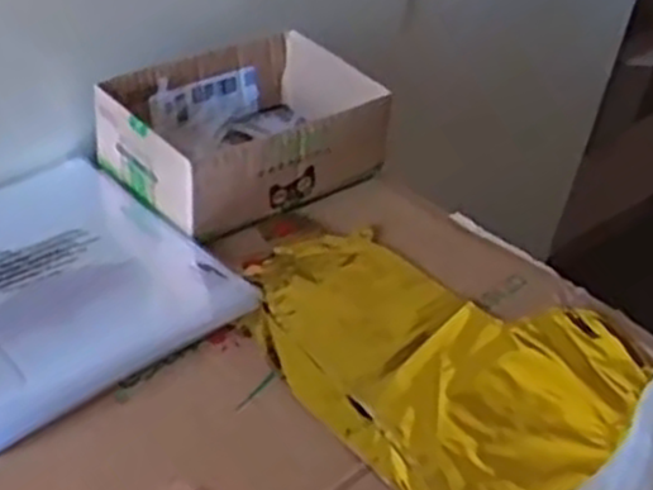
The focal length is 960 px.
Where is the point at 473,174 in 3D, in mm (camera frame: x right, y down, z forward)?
(212, -101, 1395)

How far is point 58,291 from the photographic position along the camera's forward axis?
0.598 metres

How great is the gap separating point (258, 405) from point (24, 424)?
0.436 feet

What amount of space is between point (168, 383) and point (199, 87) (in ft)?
0.901

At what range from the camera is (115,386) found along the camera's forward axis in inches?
21.79

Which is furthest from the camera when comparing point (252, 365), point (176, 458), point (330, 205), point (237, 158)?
point (330, 205)

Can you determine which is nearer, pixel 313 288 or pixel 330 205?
pixel 313 288

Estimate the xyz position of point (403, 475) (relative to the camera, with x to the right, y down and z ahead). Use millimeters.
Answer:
(42, 128, 529)

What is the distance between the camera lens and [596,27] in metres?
1.272

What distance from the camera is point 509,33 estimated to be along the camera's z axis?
1252 mm

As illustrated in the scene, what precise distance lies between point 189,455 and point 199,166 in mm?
198

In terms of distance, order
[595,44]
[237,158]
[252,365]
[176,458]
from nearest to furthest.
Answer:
[176,458], [252,365], [237,158], [595,44]

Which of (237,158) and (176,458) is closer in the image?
(176,458)

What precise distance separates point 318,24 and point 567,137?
559 mm

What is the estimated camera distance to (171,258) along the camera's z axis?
0.644m

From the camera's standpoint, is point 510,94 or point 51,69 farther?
point 510,94

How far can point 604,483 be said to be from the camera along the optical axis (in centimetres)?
52.5

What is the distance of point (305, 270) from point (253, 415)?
5.43 inches

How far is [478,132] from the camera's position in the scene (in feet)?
4.424

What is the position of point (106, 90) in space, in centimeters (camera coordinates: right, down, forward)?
(-15.7, -11.0, 68.7)

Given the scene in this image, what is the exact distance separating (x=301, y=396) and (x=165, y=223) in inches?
7.20

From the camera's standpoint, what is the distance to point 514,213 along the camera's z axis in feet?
4.695

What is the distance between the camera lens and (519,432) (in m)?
0.570
